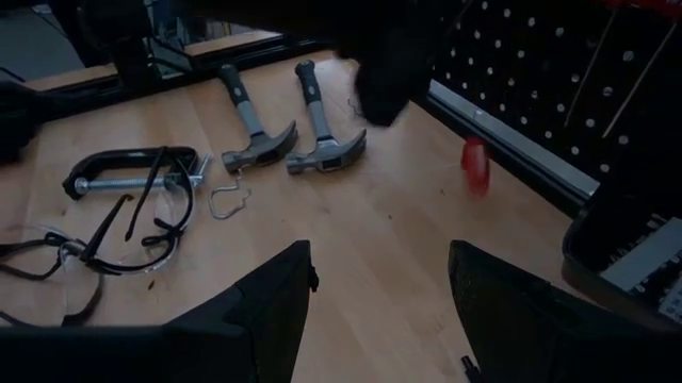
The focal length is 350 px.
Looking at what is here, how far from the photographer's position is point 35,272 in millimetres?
332

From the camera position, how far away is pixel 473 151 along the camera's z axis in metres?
0.400

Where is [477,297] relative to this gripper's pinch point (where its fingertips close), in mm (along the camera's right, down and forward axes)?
(23, 7, -24)

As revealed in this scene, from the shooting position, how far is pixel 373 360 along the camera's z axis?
0.263 meters

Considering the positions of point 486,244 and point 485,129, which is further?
point 485,129

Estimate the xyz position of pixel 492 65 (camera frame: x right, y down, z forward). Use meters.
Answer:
(0.176, -0.150, 0.400)

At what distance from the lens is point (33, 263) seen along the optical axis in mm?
341

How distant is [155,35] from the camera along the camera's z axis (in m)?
0.550

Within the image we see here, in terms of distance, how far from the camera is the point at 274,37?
68.6cm

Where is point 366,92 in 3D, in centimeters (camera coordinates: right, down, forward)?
(1.5, -6.7, 22.7)

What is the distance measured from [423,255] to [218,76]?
472 millimetres

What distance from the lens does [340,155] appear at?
0.411 m

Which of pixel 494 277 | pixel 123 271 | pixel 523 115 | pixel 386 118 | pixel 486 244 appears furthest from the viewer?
pixel 523 115

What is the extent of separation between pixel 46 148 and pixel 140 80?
0.169 meters

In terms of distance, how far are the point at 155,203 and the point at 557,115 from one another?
17.67 inches

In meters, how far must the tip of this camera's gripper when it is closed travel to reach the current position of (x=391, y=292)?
0.209

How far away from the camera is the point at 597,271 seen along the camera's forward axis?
0.230 meters

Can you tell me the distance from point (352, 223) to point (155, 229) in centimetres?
21.1

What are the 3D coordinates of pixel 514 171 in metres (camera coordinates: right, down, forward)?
(0.202, -0.025, 0.404)

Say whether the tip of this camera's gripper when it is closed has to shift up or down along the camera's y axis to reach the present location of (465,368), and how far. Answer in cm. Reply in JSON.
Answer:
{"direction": "down", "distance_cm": 11.3}

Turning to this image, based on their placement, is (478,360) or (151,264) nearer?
(478,360)

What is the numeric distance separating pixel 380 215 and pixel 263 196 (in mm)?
136

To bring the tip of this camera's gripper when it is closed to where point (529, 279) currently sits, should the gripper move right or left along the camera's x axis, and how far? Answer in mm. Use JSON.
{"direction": "right", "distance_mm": 31}

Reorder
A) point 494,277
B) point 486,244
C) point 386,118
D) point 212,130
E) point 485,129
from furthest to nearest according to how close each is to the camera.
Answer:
1. point 212,130
2. point 485,129
3. point 486,244
4. point 386,118
5. point 494,277

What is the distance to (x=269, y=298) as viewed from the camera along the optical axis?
6.8 cm

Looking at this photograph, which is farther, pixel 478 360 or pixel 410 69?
pixel 410 69

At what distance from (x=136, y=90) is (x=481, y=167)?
546mm
